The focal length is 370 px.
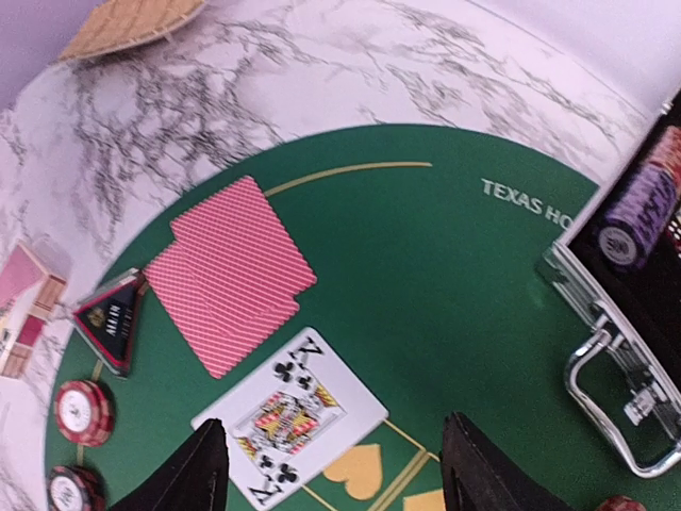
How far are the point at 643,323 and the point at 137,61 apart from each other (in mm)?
481

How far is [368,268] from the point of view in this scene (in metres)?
0.206

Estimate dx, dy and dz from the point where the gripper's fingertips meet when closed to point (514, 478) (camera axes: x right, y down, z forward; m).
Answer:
(0.036, -0.006, -0.034)

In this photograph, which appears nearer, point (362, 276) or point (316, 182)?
point (362, 276)

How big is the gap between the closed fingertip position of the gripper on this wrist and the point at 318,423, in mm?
89

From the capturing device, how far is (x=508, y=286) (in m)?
0.195

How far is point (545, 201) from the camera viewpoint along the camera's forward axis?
0.701 feet

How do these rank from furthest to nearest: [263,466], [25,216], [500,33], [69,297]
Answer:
[500,33], [25,216], [69,297], [263,466]

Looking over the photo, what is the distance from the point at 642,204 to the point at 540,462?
0.522 ft

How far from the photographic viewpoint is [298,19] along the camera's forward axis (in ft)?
1.035

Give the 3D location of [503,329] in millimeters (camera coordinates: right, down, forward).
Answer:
(95, 42, 185)

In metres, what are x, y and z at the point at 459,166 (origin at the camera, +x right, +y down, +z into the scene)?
(0.084, -0.057, 0.229)

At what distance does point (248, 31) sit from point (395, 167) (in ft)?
0.735

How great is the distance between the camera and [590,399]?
0.506 ft

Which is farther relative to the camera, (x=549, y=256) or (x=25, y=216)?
(x=25, y=216)

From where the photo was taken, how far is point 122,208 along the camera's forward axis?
242 mm

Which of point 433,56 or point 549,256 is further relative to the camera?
point 433,56

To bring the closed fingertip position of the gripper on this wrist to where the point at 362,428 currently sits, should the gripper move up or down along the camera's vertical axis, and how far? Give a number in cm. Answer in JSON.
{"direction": "down", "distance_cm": 3.8}

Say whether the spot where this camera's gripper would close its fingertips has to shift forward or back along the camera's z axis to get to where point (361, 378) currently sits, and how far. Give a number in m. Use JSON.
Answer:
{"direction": "forward", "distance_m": 0.089}

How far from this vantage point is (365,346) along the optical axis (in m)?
0.189

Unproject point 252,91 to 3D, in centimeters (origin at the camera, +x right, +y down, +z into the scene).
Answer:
(-6.5, -13.2, 27.6)

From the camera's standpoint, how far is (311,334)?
0.194m

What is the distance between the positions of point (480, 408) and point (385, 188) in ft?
0.462

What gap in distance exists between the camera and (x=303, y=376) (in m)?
0.186

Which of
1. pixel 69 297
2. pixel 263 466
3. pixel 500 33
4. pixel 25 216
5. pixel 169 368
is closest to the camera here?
pixel 263 466

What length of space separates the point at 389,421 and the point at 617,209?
6.99 inches

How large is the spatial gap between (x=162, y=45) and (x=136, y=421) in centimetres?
36.4
